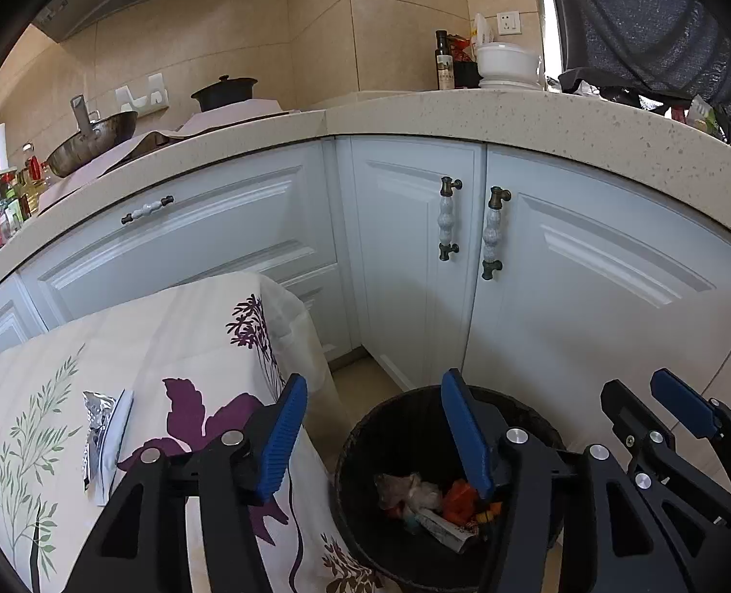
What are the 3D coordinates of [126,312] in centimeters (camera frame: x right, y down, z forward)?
(-29.5, 1.7, 27.8)

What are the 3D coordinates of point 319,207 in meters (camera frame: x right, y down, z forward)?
(-0.106, -0.206, 0.658)

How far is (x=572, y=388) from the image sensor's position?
295 mm

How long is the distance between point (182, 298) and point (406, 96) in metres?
0.38

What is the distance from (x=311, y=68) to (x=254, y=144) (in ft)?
1.78

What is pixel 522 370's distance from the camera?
1.209 feet

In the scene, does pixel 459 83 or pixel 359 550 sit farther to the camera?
pixel 459 83

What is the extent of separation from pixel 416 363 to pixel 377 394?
246 mm

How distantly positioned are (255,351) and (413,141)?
361mm

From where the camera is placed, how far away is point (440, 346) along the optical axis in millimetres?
539

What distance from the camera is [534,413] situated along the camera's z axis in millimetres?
314

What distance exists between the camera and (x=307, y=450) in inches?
10.75

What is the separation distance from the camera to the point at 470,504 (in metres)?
0.32

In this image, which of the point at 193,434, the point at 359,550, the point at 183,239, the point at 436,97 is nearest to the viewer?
the point at 193,434

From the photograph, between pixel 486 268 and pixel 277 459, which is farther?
pixel 486 268

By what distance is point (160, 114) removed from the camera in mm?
710

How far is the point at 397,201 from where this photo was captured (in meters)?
0.49
